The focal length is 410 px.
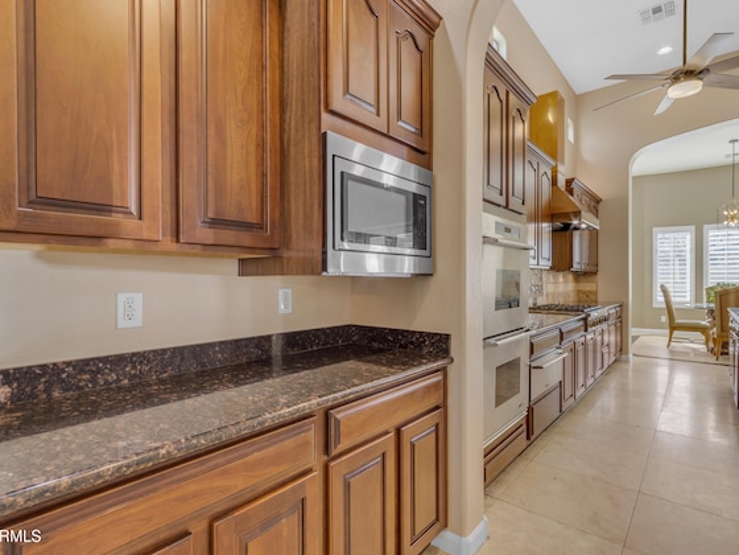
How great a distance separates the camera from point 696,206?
780cm

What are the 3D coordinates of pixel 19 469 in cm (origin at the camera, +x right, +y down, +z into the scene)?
(-67, 37, 78)

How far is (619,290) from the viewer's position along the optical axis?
5.73m

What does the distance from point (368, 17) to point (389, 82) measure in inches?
9.9

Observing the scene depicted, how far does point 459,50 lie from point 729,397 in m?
4.57

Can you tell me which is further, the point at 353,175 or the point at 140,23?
the point at 353,175

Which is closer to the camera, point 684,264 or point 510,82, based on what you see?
point 510,82

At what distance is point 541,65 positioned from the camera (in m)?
4.84

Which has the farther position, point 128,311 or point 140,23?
point 128,311

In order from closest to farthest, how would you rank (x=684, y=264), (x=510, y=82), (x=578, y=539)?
(x=578, y=539) < (x=510, y=82) < (x=684, y=264)

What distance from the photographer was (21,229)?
38.3 inches

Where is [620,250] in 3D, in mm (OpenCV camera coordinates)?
(3559, -383, 5736)

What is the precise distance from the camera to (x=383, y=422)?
150cm

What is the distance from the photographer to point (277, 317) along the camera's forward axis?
189cm

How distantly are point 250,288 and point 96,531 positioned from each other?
1.07m

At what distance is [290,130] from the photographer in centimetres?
154

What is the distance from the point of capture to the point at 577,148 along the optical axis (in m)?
6.12

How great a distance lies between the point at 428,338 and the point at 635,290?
27.2ft

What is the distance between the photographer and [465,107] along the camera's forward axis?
6.04 ft

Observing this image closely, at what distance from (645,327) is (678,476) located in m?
6.79

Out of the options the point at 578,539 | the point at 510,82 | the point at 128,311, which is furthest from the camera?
the point at 510,82

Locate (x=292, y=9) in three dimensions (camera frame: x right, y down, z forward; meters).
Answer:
(-0.29, -1.02, 1.55)

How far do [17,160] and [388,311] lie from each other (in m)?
1.52
